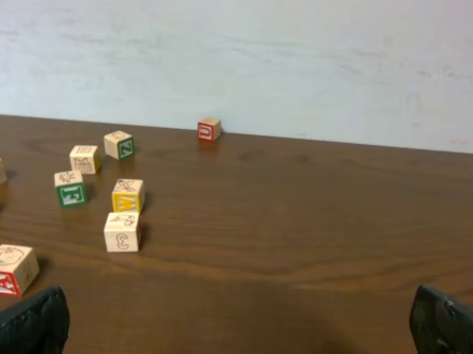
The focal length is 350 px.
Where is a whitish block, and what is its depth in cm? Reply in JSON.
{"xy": [8, 271], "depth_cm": 27.5}
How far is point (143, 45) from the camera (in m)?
0.543
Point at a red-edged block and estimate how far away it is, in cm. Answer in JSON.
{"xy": [209, 128], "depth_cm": 56.0}
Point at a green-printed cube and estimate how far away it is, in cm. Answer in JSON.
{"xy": [69, 184], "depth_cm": 39.0}
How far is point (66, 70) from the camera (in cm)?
56.9
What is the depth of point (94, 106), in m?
0.599
